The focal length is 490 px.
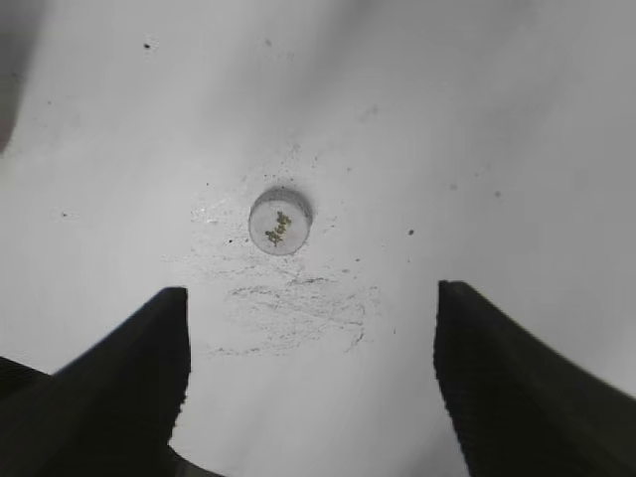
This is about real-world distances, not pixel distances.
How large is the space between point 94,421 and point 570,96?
220 mm

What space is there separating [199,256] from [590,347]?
214mm

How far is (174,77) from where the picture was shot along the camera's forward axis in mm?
210

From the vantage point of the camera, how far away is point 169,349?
10.4 centimetres

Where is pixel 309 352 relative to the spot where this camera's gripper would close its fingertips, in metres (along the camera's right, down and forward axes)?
(-0.005, 0.046, 0.143)

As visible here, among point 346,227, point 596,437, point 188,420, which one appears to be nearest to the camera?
point 596,437

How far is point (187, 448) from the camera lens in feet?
0.939

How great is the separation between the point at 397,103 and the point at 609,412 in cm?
16.8

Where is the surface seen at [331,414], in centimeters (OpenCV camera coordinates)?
(0.6, 11.1, 28.0)

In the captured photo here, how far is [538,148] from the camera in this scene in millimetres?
225

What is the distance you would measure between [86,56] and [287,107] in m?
0.086

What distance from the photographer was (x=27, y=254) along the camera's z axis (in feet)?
0.786

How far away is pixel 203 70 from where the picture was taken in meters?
0.209

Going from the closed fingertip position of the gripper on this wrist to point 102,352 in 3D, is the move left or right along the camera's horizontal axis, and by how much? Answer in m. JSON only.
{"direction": "left", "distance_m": 0.037}

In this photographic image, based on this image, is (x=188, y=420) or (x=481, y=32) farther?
(x=188, y=420)

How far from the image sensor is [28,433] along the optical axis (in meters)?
0.064

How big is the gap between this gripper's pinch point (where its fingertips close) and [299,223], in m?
0.106

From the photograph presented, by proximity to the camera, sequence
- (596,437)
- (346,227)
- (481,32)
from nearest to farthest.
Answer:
(596,437)
(481,32)
(346,227)

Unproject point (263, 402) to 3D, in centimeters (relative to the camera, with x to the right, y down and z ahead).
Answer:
(-3.2, 10.3, 27.6)

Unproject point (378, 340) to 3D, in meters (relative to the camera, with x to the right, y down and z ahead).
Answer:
(0.031, 0.065, 0.263)

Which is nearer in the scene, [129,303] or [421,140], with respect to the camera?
[421,140]

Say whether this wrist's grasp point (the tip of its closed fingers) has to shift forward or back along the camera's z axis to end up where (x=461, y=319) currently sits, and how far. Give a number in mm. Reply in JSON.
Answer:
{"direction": "back", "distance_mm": 20}

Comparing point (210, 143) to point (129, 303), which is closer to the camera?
point (210, 143)

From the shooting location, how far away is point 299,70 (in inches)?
8.27

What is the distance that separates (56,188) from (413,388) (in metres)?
0.211

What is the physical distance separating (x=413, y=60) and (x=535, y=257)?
11.6 cm

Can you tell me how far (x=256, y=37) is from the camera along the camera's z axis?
8.05 inches
